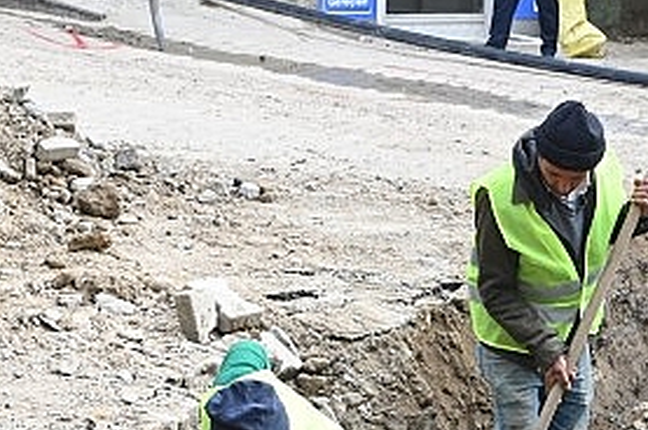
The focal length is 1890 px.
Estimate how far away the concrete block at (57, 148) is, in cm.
941.4
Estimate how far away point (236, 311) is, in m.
7.902
